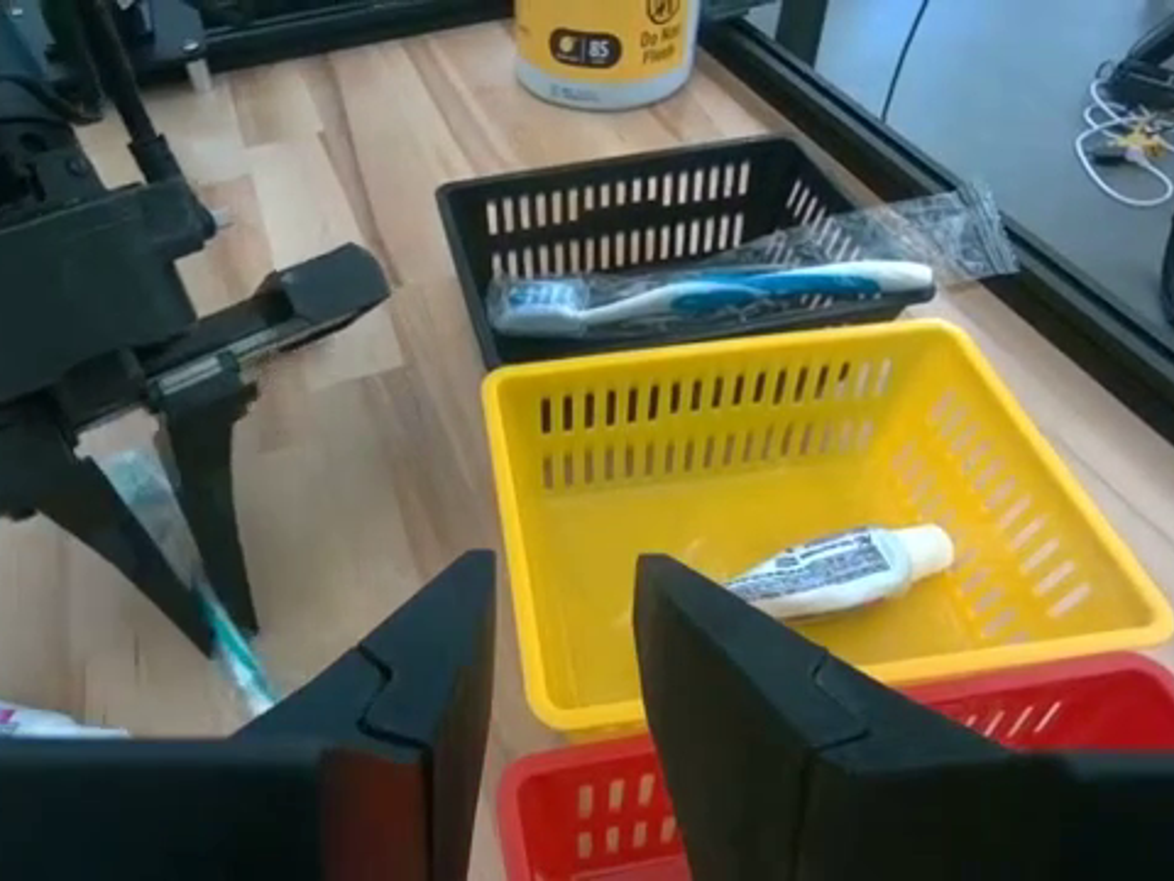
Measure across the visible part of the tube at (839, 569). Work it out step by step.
Physical size ≈ 2.2 cm
Opposite edges: (828, 536), (852, 608)
Size in pixels = √((852 − 828)² + (608 − 536)²) = 76 px
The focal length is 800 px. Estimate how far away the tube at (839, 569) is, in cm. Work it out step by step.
Depth = focal length × physical size ÷ size in pixels = 800 × 2.2 ÷ 76 = 23.2 cm
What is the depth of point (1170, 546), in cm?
25.9
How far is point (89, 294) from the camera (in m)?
0.188
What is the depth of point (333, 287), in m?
0.237
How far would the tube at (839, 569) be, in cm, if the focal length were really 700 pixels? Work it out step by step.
Depth = focal length × physical size ÷ size in pixels = 700 × 2.2 ÷ 76 = 20.3 cm
